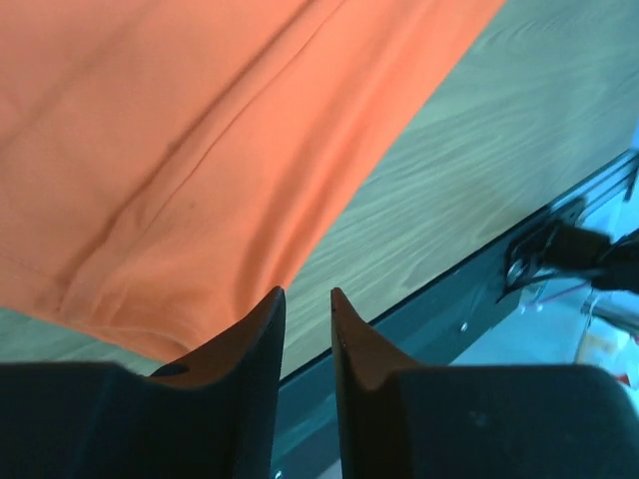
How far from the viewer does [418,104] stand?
0.25m

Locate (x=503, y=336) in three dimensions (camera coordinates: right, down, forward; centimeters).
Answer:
(24.6, 12.5, 52.7)

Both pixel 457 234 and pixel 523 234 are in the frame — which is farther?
pixel 523 234

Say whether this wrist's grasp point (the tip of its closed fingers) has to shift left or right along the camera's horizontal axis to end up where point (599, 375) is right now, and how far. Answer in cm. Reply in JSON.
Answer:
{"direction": "right", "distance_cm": 3.0}

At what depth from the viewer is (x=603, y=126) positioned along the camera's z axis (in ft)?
1.66

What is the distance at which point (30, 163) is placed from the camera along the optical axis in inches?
5.48

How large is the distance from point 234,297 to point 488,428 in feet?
0.63

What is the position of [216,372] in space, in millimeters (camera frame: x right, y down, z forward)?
(-19, 23, 70)

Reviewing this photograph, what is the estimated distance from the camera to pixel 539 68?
1.145 ft

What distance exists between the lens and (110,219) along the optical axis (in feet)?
0.53

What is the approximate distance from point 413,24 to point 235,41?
11.9cm

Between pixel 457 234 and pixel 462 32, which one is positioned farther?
pixel 457 234

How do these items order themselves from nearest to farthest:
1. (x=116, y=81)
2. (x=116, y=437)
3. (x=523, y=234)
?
1. (x=116, y=437)
2. (x=116, y=81)
3. (x=523, y=234)

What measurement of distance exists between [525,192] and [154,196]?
0.39 metres

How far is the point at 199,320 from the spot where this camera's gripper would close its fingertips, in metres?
0.08

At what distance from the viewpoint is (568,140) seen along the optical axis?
0.45 metres

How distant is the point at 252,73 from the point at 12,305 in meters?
0.14

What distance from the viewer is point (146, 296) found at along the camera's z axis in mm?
182

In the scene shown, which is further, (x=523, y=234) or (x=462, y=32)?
(x=523, y=234)

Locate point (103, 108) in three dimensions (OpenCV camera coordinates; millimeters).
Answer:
(-83, -52, 147)

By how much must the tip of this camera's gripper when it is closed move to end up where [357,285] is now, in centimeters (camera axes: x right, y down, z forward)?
(3.3, 1.2, 13.9)

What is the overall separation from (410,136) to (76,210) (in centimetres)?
20.5

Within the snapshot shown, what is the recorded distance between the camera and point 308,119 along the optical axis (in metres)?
0.20

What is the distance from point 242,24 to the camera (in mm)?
168

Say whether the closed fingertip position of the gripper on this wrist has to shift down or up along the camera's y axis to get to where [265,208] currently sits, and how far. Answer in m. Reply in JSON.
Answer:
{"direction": "up", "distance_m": 0.038}

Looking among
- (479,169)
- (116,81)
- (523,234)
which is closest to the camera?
(116,81)

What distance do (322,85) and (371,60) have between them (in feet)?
0.13
